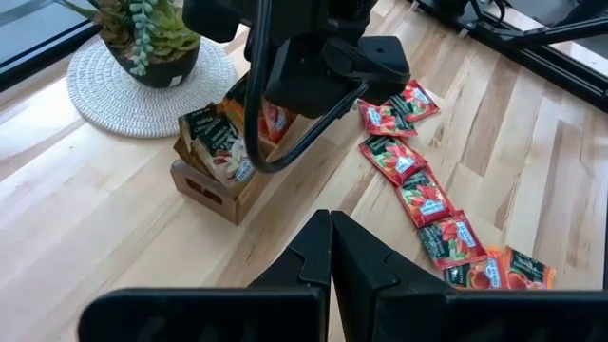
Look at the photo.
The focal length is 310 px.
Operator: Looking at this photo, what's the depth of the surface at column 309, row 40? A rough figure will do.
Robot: I'd estimate 199 mm.
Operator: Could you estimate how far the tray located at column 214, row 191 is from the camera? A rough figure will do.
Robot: The camera is 293 mm from the tray located at column 214, row 191.
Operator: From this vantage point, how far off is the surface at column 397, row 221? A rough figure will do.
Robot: About 367 mm from the camera.
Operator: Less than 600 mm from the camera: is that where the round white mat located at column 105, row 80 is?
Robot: yes
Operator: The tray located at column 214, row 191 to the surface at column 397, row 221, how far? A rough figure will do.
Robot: It comes to 214 mm.
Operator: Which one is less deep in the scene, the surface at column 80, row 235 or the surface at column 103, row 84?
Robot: That's the surface at column 80, row 235.
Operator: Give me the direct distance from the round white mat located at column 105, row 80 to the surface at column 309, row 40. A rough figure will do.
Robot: Roughly 301 mm in a straight line.
